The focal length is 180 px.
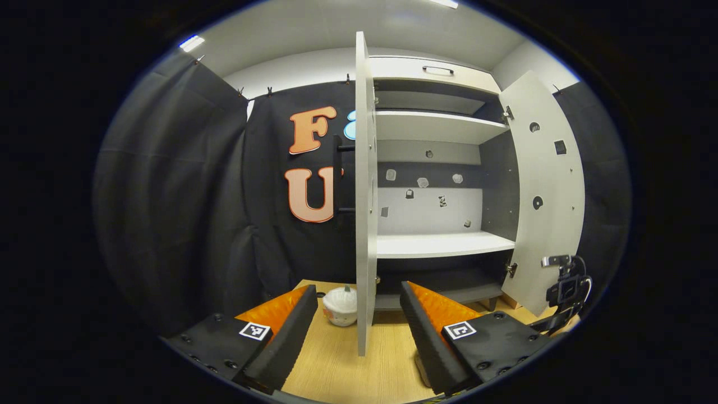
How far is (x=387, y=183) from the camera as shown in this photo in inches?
29.46

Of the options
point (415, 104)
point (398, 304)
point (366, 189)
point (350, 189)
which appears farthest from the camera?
point (350, 189)

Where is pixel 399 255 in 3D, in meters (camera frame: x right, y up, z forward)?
(0.107, -0.156, 0.450)

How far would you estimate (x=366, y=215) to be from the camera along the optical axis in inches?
8.29

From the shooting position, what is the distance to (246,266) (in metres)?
0.806

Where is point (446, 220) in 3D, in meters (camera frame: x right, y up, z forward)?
(0.391, -0.085, 0.726)

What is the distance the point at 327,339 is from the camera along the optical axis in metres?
0.414

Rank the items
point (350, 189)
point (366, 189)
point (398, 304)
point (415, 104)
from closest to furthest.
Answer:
point (366, 189)
point (398, 304)
point (415, 104)
point (350, 189)

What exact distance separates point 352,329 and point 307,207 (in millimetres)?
720

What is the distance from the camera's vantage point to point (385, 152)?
28.83 inches

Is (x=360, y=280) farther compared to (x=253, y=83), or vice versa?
(x=253, y=83)

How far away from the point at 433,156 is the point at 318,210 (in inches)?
25.78

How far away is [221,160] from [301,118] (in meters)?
0.543

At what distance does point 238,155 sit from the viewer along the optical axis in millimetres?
858

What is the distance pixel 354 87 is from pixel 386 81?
1.718 ft

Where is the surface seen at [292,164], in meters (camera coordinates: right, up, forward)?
(-0.376, 0.253, 0.951)

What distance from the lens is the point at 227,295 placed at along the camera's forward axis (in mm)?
660

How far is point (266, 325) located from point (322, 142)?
0.983 metres

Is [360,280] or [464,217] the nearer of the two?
[360,280]

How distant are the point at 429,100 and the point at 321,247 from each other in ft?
3.288

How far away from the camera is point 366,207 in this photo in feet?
0.692

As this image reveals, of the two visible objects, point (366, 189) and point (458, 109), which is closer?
point (366, 189)

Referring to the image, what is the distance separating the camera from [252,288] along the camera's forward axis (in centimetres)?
81.0
